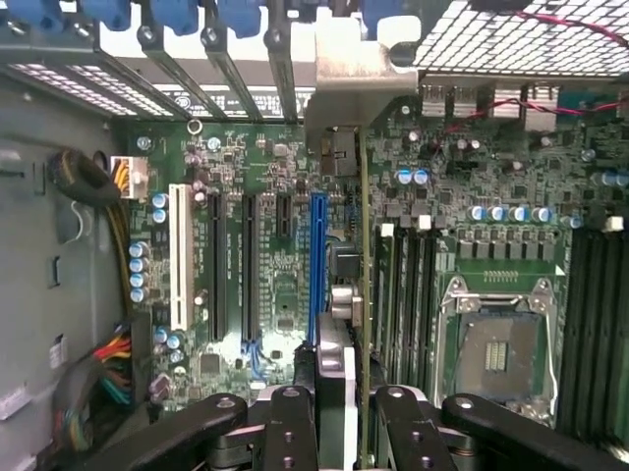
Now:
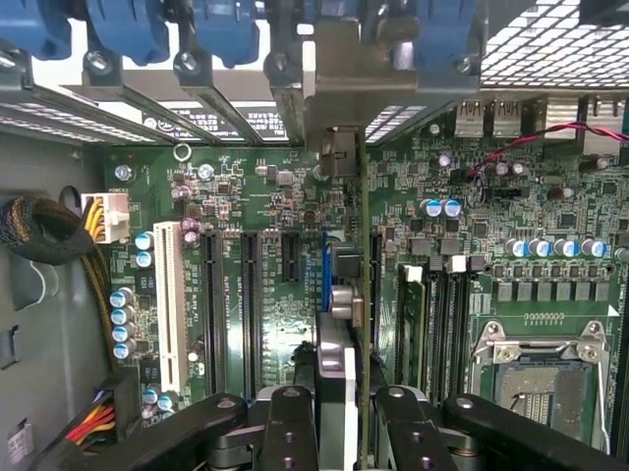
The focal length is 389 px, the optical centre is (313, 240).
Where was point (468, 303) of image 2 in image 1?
[434, 259]
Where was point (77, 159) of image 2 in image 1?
[106, 129]
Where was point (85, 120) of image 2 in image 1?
[125, 86]
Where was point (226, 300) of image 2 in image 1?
[228, 254]
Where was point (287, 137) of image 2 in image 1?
[283, 116]
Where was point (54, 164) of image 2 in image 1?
[90, 130]
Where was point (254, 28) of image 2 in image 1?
[258, 11]
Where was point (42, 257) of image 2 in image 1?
[84, 198]
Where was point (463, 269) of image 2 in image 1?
[428, 227]
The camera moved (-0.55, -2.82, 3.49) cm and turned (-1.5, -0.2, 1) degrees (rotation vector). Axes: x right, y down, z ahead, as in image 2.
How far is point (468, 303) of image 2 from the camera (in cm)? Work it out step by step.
In image 1: (434, 259)
Lens distortion: small
Without the rotation = (434, 259) rotated by (1.5, 0.2, -1) degrees = (436, 247)
Parallax in y = 247 - 303 = -56 px
Pixels from centre = 247 - 240 = 7 px
Depth = (focal length * move down - pixels from centre * move ahead) / parallax = (389 * (-2.82) - 7 * 3.49) / (-56) = (-1096.98 - 24.43) / (-56) = -1121.41 / (-56) = 20.0 cm
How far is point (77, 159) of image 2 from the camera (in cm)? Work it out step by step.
In image 1: (106, 129)
Lens distortion: small
Without the rotation = (106, 129) rotated by (1.5, 0.2, -1) degrees = (104, 122)
Parallax in y = 122 - 159 = -37 px
Pixels from centre = 122 - 240 = -118 px
Depth = (focal length * move down - pixels from centre * move ahead) / parallax = (389 * (-2.82) - (-118) * 3.49) / (-37) = (-1096.98 - (-411.82)) / (-37) = -685.16 / (-37) = 18.5 cm
